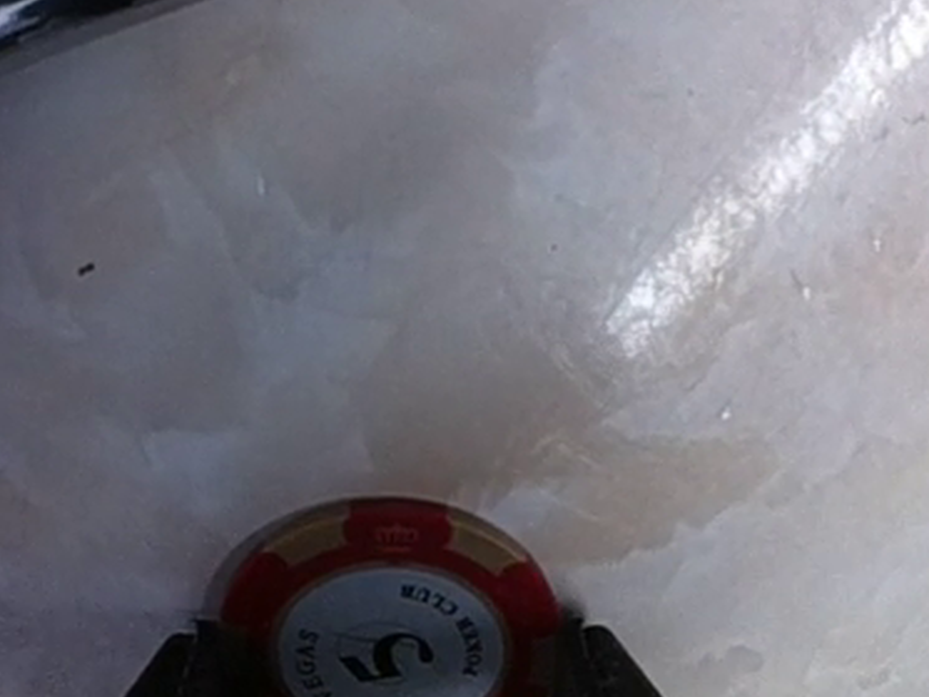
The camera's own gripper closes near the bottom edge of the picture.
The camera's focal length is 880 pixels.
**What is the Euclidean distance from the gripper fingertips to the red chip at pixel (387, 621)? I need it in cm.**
0.8

